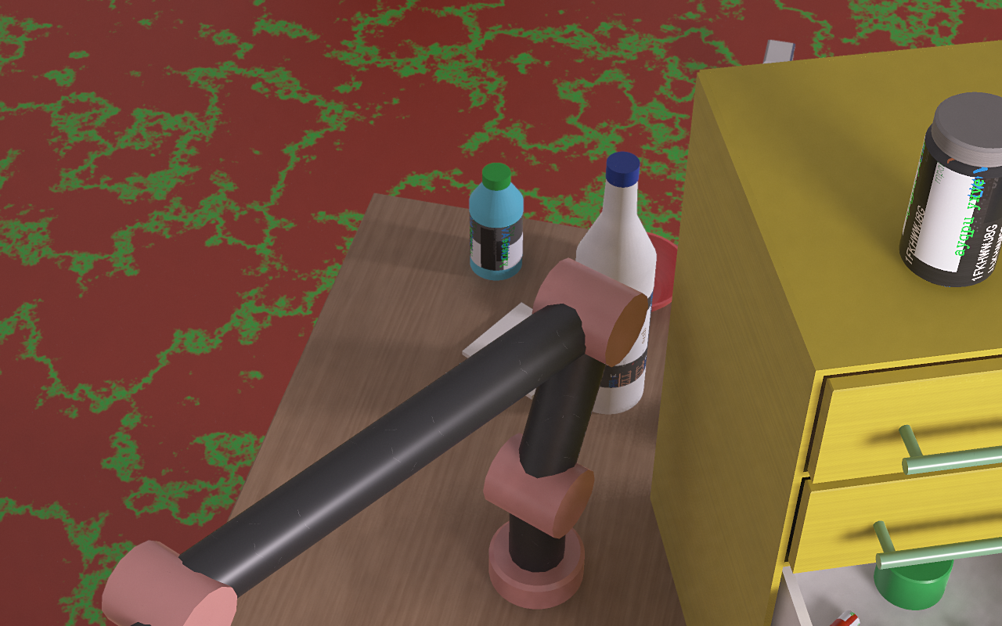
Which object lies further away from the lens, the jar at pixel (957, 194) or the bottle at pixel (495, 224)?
The bottle

